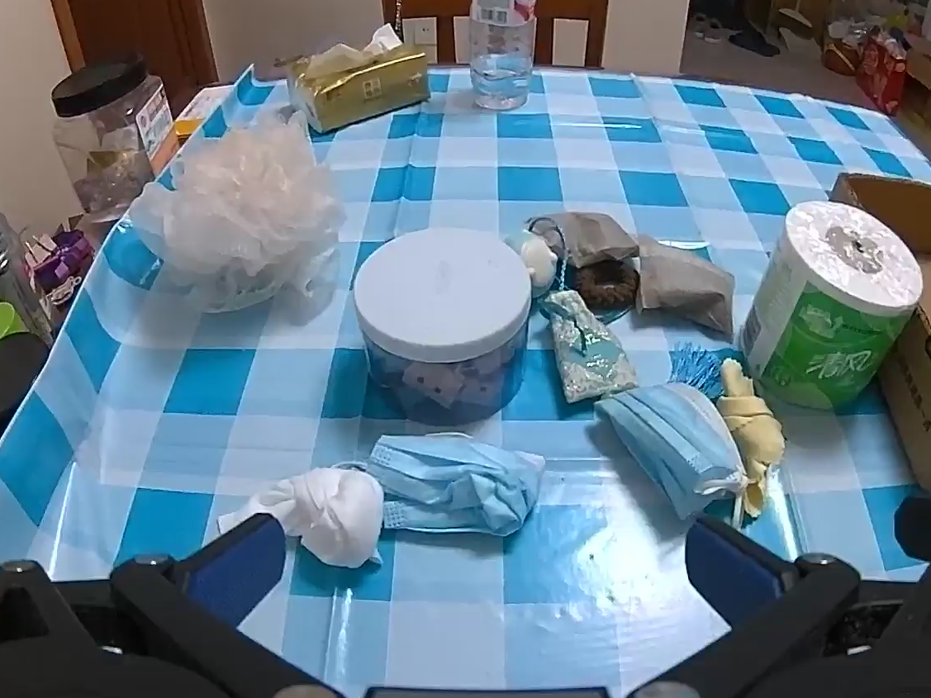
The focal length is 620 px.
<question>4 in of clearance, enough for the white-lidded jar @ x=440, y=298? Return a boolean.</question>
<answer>true</answer>
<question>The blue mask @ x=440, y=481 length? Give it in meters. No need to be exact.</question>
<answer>about 0.08 m</answer>
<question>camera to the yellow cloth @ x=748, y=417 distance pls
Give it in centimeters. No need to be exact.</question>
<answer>about 33 cm</answer>
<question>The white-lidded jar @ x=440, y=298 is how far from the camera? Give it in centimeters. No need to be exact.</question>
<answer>about 32 cm</answer>
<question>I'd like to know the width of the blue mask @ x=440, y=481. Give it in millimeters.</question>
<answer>about 49 mm</answer>
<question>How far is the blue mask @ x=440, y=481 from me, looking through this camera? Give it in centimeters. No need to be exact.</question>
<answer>about 30 cm</answer>
